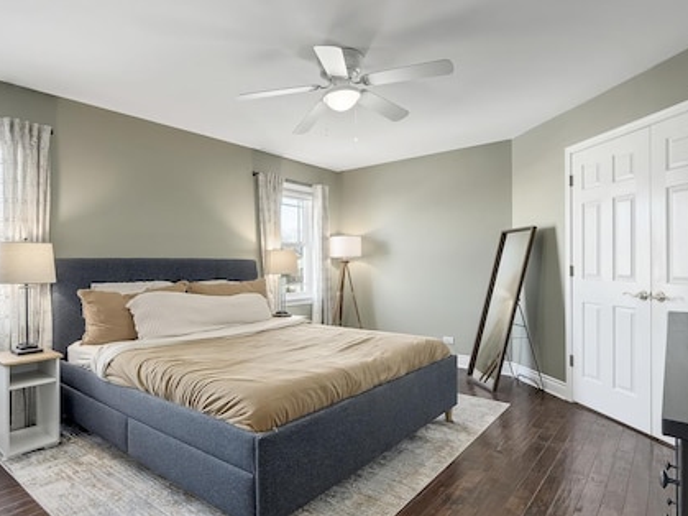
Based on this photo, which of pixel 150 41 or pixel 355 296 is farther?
pixel 355 296

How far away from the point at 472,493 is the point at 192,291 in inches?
105

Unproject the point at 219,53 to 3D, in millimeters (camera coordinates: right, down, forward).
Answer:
(-832, -1334, 2711)

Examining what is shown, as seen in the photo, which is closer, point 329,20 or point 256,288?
point 329,20

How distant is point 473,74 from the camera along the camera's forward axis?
3.33 metres

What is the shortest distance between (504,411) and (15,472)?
12.2 feet

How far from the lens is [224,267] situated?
14.8 feet

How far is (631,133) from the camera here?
368 centimetres

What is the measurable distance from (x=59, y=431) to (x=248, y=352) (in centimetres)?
151

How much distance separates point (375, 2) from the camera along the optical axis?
7.58ft

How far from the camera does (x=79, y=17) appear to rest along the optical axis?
2206 millimetres

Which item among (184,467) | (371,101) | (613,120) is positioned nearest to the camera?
(184,467)

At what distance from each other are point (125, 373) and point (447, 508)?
78.3 inches

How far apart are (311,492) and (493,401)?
8.49 feet

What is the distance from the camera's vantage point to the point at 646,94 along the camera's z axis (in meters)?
3.55

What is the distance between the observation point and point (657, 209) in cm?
346

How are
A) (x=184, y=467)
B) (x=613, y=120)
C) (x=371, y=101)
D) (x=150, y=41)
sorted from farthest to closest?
1. (x=613, y=120)
2. (x=371, y=101)
3. (x=150, y=41)
4. (x=184, y=467)

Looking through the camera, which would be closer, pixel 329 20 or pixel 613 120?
pixel 329 20

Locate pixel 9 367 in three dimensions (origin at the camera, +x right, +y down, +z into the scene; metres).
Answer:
(-2.22, 0.73, 2.50)

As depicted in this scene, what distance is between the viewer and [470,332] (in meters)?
5.48

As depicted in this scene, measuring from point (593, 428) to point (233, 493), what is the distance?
294 centimetres

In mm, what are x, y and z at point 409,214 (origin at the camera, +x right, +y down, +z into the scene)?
(818, -576, 5942)

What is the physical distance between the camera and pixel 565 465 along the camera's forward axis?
2.92 metres
